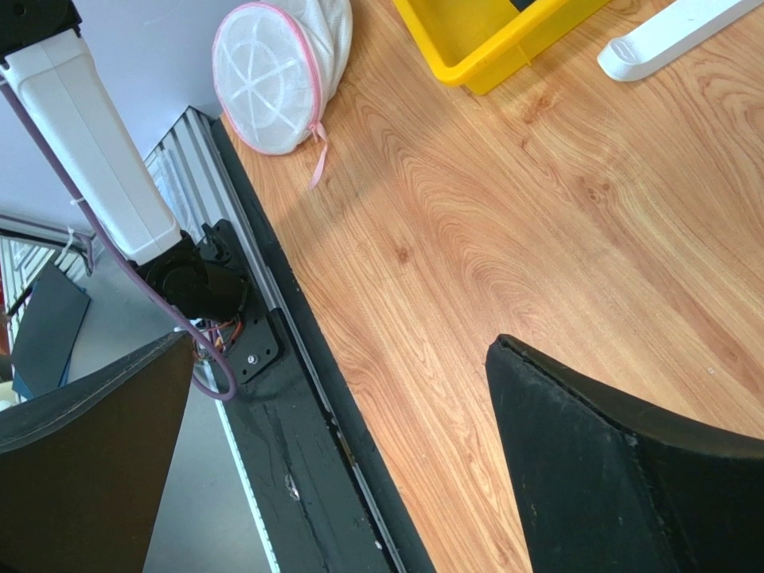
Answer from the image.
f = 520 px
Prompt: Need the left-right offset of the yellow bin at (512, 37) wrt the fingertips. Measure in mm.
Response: Around 132 mm to the right.

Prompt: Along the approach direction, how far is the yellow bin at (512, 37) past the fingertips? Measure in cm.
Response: About 31 cm, forward only.

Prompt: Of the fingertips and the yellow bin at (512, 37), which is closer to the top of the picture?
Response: The yellow bin at (512, 37) is nearer the top of the picture than the fingertips.

